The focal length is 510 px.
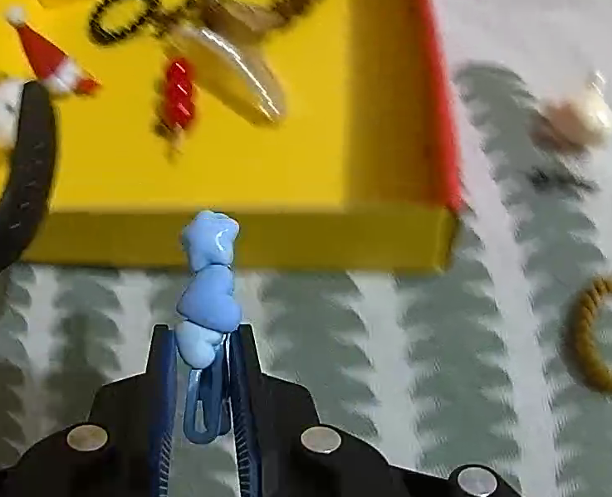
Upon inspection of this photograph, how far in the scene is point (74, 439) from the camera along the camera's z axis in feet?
0.24

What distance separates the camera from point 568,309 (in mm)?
228

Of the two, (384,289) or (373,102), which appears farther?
(373,102)

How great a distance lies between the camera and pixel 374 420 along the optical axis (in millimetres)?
227

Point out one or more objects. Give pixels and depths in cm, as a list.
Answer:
- watch strap (26,171): 13.5 cm
- cream ornament (579,117): 23.6 cm
- light blue hair clip (209,295): 12.2 cm

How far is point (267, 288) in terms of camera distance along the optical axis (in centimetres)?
25.1

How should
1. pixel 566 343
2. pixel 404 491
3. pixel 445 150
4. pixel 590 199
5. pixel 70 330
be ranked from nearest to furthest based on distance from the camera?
pixel 404 491
pixel 445 150
pixel 566 343
pixel 590 199
pixel 70 330

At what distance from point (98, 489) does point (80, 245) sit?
20.5cm

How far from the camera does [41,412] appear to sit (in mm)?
254

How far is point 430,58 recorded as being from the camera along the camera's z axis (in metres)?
0.23

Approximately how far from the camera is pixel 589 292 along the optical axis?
0.734 ft

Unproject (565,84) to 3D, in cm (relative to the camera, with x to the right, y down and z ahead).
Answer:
(16.6, -9.6, 28.1)

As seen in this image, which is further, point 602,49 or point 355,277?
point 602,49

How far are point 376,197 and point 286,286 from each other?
63 millimetres

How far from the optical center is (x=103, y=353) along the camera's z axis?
262 millimetres

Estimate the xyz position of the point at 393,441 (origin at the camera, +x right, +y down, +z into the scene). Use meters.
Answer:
(0.043, 0.088, 0.222)

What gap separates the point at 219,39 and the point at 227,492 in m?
0.25
